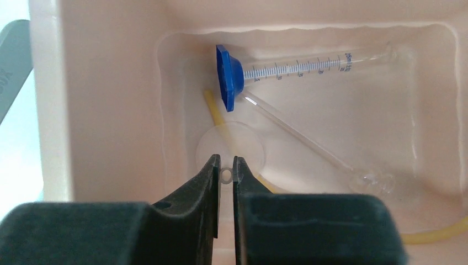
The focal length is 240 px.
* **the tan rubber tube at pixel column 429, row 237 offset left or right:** Right by 15.8 cm.
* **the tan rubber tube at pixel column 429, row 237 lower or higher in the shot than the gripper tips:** Lower.
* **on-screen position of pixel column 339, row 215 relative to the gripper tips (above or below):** Below.
